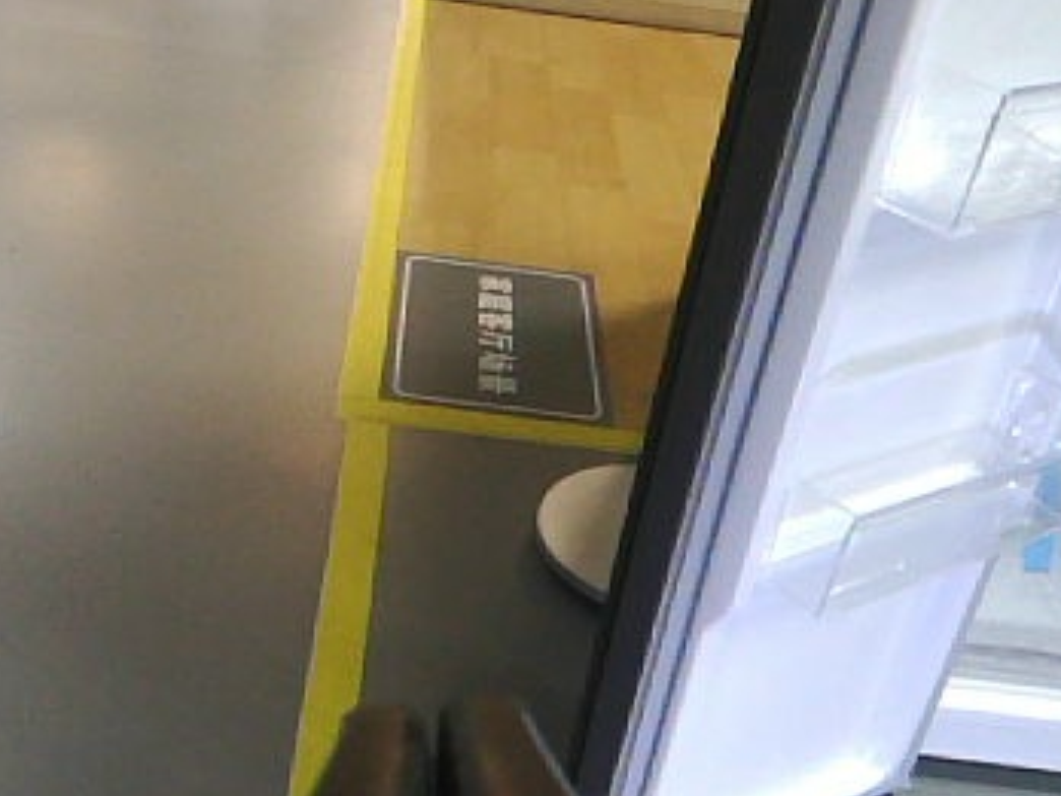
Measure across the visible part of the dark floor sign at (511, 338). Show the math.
Real span ~ 28.4 cm
Endpoints: (394, 324), (594, 348)
Span in the image = sqrt((594 - 394)**2 + (348 - 324)**2) = 201 px
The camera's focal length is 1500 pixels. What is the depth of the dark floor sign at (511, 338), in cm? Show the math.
Distance from the camera = focal length * real span / span in the image = 1500 * 28.4 / 201 = 211.9 cm
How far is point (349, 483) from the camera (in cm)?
176.1
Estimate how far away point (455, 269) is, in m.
2.28
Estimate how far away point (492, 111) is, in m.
2.90
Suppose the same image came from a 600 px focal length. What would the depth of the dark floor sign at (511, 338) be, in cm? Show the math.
Distance from the camera = focal length * real span / span in the image = 600 * 28.4 / 201 = 84.8 cm
